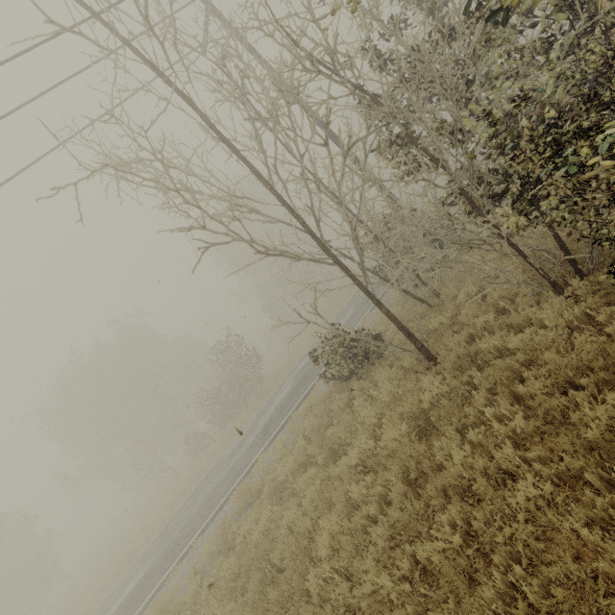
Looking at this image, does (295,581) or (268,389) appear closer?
(295,581)

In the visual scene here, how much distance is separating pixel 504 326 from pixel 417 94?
4.50 meters

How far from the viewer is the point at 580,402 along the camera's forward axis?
152 inches

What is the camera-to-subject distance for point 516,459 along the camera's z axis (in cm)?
394

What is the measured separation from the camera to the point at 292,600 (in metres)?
5.09

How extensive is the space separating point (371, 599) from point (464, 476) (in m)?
1.92

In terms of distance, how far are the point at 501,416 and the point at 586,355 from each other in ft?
4.66

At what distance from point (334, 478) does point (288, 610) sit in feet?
7.95

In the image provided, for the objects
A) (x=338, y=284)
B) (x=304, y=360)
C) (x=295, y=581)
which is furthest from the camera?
(x=338, y=284)

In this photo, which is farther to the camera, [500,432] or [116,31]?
[116,31]

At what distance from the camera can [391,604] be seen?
384 centimetres

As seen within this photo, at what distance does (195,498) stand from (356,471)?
41.6 feet

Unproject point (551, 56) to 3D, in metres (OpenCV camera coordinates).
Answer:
(3.27, -3.38, 4.13)

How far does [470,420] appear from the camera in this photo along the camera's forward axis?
5.07 metres

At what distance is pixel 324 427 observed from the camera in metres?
9.43

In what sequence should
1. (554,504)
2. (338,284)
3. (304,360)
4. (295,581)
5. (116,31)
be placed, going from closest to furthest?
(554,504)
(295,581)
(116,31)
(304,360)
(338,284)

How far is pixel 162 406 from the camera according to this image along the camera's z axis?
2941 centimetres

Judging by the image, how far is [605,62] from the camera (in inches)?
156

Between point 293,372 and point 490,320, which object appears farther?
point 293,372

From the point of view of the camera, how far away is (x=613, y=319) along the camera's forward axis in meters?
4.54

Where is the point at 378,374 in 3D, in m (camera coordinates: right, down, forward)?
(2.04, 1.93, 8.89)

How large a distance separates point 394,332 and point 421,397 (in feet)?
13.7

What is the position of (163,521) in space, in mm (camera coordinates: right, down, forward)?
(-8519, 12679, 18234)
